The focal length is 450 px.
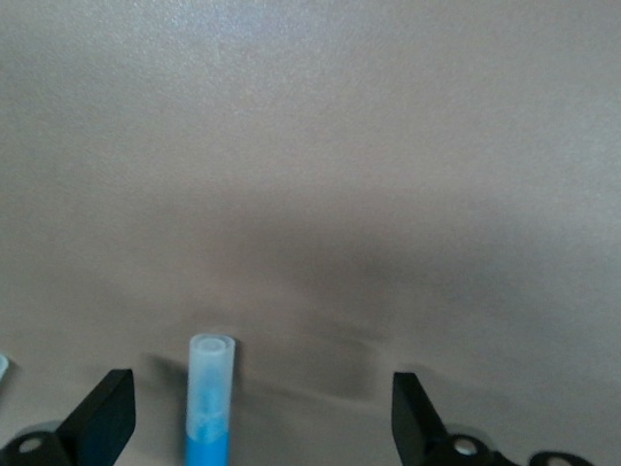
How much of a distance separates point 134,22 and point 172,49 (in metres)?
0.01

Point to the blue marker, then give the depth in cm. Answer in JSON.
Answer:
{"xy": [207, 416], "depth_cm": 15.7}

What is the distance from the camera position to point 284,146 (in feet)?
0.47

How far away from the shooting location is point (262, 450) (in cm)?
17.0

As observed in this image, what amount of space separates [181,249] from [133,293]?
2.5 centimetres

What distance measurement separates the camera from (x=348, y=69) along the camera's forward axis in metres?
0.14

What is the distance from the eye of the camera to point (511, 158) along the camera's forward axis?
0.473ft

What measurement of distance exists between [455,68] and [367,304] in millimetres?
82

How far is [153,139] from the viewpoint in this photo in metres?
0.14

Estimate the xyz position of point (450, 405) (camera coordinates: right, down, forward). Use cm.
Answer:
(5.1, 6.3, 16.4)

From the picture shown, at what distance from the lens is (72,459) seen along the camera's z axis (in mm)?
111

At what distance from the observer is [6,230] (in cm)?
15.2

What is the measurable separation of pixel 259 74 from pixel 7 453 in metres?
0.12

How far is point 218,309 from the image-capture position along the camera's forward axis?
157 millimetres

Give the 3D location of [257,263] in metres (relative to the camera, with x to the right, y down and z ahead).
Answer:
(-0.018, 0.010, 0.153)

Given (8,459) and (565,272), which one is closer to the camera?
(8,459)
